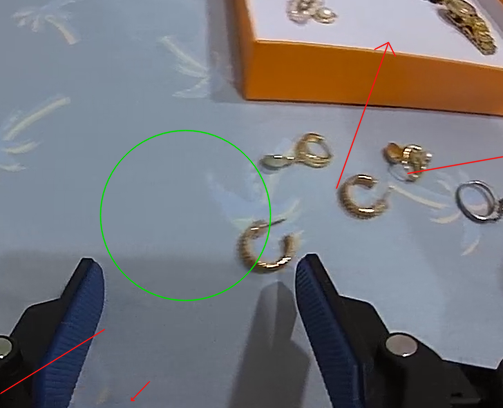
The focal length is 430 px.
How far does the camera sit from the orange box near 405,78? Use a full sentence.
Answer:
In camera coordinates, the orange box near 405,78 has a depth of 177 mm.
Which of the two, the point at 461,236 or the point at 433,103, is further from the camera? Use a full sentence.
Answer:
Comparing the point at 433,103 and the point at 461,236, the more distant object is the point at 433,103.
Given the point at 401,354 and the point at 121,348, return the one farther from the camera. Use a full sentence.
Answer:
Of the point at 401,354 and the point at 121,348, the one with the larger depth is the point at 121,348.
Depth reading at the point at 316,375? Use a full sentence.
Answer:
From the viewpoint of this photo, the point at 316,375 is 123 mm away.
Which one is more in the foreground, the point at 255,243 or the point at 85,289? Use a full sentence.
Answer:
Measured from the camera, the closer of the point at 255,243 and the point at 85,289 is the point at 85,289.
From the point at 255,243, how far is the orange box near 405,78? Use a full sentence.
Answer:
The distance of the point at 255,243 from the orange box near 405,78 is about 102 mm.
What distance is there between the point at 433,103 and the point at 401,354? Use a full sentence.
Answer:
A straight line from the point at 433,103 to the point at 401,354 would be 148 mm long.
